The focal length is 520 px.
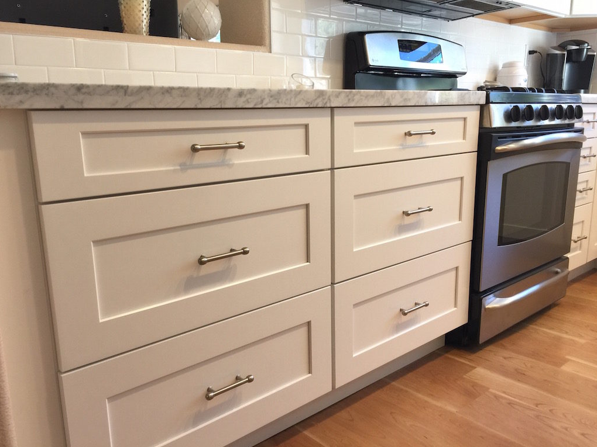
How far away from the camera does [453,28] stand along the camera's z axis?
97.0 inches

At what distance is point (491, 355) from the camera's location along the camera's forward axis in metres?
1.85

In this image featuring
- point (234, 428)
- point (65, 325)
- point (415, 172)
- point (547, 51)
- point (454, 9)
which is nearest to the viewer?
point (65, 325)

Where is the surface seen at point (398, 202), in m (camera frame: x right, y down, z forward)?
(0.29, -0.06, 1.50)

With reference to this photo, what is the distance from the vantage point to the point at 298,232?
1.26 meters

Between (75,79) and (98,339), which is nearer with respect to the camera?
(98,339)

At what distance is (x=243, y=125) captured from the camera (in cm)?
111

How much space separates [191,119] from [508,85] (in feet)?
6.94

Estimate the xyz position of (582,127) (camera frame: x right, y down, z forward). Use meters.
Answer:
(1.21, -0.41, 2.22)

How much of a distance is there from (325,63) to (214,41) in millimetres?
444

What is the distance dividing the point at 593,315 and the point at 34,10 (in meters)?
2.32

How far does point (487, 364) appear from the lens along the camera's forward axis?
1.79 metres

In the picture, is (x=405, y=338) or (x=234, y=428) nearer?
(x=234, y=428)

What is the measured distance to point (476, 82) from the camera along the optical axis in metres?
2.65

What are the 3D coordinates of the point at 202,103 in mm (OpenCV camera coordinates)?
(-190, -238, 1030)

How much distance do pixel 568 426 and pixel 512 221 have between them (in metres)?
0.72

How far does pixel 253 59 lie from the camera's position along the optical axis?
5.85 ft

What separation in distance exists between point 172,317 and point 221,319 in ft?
0.40

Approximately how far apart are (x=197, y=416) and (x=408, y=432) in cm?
61

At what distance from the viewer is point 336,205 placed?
1.33 m

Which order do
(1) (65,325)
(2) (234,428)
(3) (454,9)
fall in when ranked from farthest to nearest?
(3) (454,9)
(2) (234,428)
(1) (65,325)

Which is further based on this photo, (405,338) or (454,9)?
(454,9)

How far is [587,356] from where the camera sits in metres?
1.83
